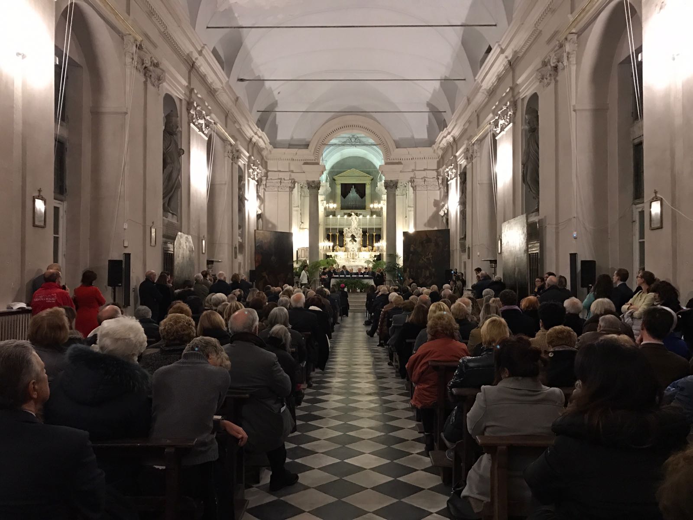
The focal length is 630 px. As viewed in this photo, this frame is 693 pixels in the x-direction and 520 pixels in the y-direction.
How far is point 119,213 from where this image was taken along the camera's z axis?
11086 millimetres

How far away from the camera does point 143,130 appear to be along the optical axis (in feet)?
39.3

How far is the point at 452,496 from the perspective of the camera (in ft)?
13.1

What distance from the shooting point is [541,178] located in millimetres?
12727

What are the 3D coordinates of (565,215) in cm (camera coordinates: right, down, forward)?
(404, -82, 1159)

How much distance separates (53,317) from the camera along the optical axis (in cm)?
377

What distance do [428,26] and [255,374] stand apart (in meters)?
14.5

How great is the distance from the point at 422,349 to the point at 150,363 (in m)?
2.30

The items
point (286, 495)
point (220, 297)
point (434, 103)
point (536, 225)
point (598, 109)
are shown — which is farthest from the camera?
point (434, 103)

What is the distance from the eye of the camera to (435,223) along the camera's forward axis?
27859 millimetres

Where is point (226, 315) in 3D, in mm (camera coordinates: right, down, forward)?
(-1260, 581, 6586)

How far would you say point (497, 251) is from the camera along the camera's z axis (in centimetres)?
1661

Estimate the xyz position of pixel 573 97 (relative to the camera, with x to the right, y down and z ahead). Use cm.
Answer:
(400, -287, 1105)

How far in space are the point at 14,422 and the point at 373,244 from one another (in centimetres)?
3705

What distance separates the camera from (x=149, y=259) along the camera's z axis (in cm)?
1211

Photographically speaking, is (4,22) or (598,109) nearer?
(4,22)

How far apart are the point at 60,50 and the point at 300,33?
1091cm

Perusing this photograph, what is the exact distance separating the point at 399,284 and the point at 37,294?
1884 cm

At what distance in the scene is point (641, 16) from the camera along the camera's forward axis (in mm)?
8828

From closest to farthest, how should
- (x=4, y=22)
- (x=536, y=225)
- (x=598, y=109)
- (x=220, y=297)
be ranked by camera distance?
1. (x=4, y=22)
2. (x=220, y=297)
3. (x=598, y=109)
4. (x=536, y=225)

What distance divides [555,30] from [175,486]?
1123 centimetres

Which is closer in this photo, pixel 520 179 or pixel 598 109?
pixel 598 109
